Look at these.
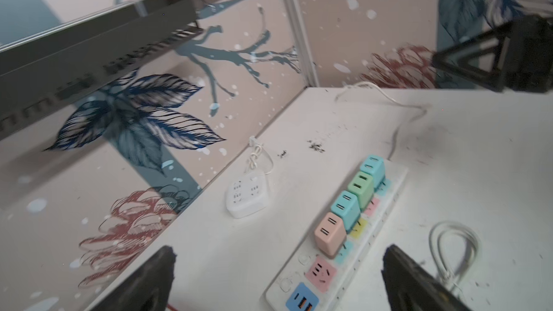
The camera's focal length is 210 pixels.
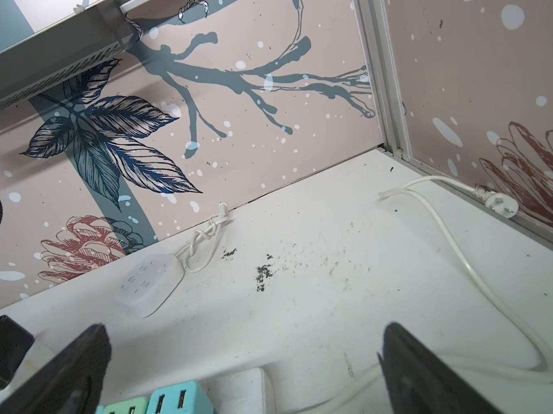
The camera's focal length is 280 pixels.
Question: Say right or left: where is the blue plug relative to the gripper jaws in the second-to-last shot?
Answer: right

